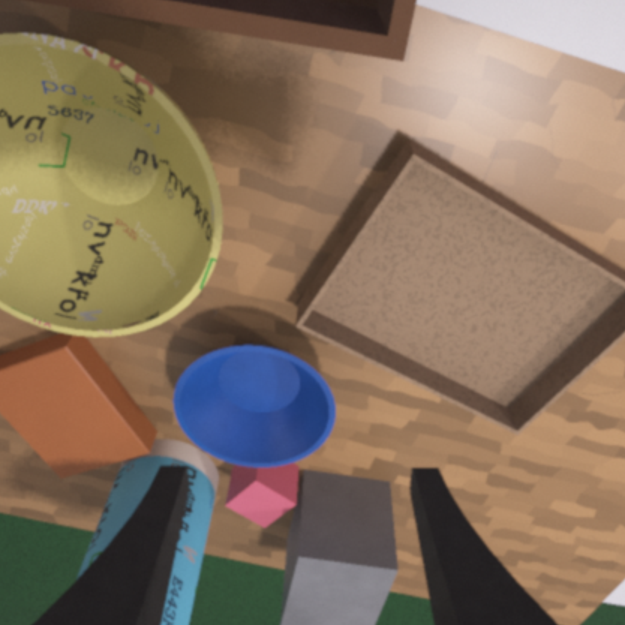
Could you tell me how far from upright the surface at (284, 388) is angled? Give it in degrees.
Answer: 90
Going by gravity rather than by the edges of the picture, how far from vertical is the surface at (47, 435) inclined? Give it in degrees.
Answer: 90
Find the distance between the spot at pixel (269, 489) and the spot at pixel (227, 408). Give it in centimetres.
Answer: 6
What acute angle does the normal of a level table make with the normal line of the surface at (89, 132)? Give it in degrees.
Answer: 0
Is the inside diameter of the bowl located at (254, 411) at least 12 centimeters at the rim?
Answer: No
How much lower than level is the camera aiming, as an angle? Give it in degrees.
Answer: 57
